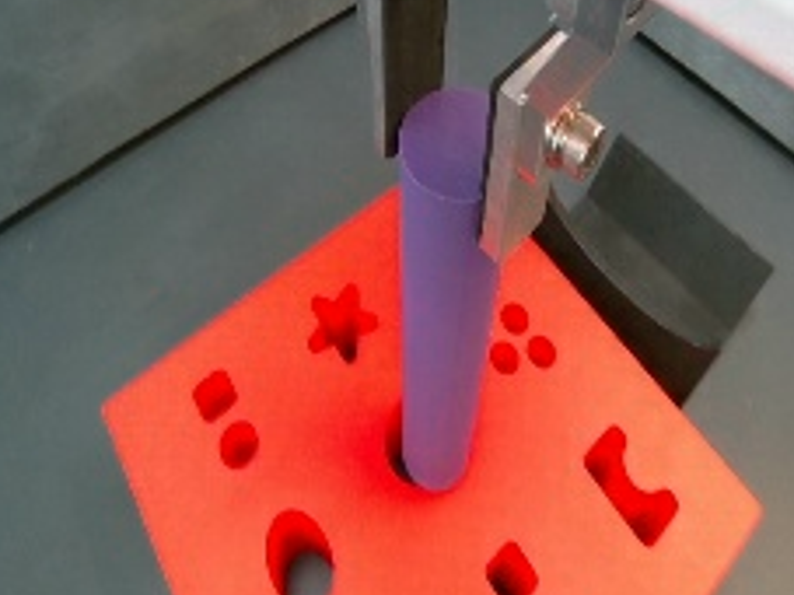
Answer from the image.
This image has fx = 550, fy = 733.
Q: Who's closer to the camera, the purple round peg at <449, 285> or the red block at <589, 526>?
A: the purple round peg
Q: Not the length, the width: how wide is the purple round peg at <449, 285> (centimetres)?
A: 2.7 cm
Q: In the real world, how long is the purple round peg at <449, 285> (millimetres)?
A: 141 mm
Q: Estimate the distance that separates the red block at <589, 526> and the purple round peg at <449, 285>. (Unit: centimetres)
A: 14.8 cm
